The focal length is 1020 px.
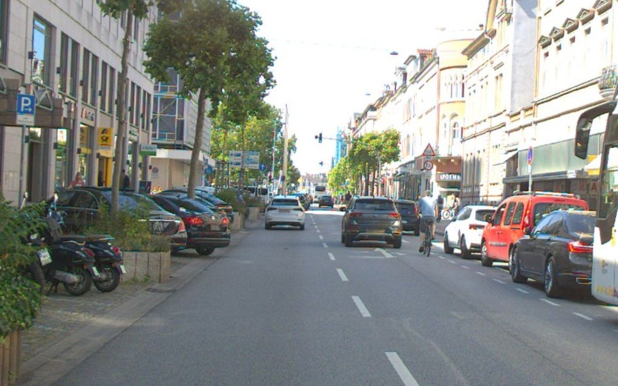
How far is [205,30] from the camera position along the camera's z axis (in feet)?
101

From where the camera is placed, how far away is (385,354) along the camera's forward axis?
10290 mm

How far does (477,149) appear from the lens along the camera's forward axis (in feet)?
231

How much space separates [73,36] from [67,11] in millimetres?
2022

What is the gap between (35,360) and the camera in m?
9.76

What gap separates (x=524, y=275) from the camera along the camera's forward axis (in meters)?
20.2

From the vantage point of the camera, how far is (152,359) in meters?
9.89

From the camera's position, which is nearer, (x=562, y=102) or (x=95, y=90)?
(x=562, y=102)

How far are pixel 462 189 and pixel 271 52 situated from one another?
153ft

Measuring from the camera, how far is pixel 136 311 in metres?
14.1

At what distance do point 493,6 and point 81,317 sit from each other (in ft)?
186

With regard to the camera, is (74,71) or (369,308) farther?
(74,71)

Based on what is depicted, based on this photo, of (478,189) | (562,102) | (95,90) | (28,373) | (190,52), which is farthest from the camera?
(478,189)

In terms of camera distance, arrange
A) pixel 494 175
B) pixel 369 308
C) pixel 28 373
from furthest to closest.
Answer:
pixel 494 175 > pixel 369 308 > pixel 28 373

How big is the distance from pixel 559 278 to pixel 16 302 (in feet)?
36.7

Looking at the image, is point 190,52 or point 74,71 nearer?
point 190,52

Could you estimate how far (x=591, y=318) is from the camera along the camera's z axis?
1425 centimetres

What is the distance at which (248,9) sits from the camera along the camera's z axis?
31.6 metres

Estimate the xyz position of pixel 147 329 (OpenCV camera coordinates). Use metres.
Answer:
(-1.89, 1.53, 12.13)

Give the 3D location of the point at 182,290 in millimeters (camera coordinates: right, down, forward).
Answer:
(-2103, 1550, 17270)

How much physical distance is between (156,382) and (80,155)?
4549 centimetres

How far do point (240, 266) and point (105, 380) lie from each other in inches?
561

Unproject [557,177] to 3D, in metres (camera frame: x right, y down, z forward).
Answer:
(10.70, -0.64, 43.45)
